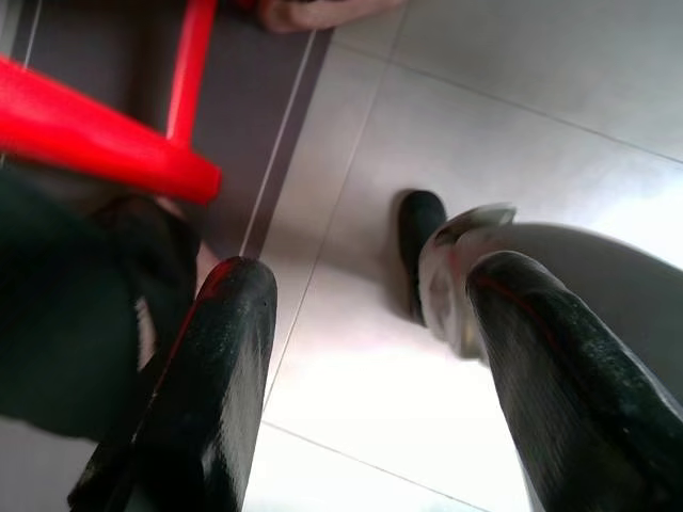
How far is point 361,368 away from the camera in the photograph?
0.664m

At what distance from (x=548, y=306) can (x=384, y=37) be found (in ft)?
2.016

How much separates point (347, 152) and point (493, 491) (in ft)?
1.851

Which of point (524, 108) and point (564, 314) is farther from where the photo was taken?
point (524, 108)

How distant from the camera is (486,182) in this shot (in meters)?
0.611

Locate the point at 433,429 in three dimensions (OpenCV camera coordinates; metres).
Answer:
(0.135, 0.265, 0.664)

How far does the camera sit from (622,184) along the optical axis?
0.597 metres

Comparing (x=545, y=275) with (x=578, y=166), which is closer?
(x=545, y=275)

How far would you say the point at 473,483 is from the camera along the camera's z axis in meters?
0.664

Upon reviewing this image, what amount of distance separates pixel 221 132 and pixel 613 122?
0.554m

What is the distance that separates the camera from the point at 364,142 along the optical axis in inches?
24.35

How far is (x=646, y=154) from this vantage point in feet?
1.935

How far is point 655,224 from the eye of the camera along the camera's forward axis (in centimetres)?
59.9

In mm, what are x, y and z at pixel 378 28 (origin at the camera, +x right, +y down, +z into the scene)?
(44, -322, 595)

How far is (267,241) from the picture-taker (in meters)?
0.646

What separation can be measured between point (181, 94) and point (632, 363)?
0.619 m

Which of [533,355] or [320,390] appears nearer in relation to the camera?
[533,355]

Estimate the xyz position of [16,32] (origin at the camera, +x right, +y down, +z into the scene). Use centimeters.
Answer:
(-52.5, -35.9, 67.4)

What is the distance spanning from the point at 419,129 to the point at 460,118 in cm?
5.8

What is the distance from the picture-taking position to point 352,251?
640 mm

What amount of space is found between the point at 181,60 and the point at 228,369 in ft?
1.992
